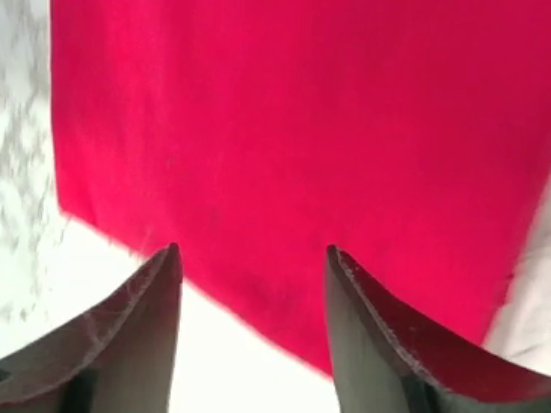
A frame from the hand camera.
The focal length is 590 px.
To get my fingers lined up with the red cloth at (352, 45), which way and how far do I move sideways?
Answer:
right: 3.5 centimetres
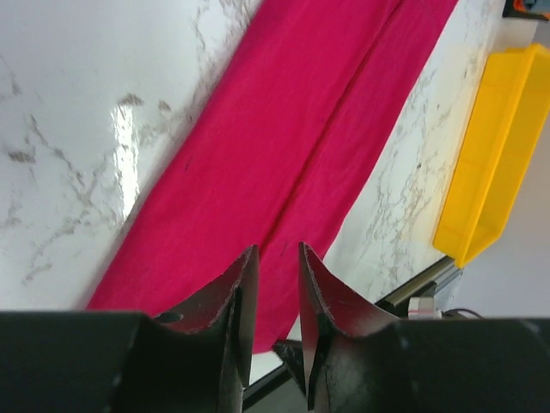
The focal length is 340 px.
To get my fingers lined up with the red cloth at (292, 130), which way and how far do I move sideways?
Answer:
right: 1.3 centimetres
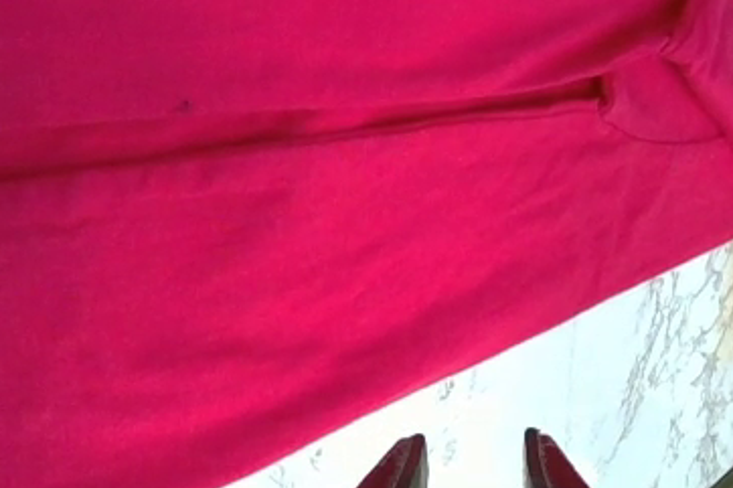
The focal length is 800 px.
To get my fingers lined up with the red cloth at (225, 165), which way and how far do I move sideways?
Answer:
left: 6.2 centimetres
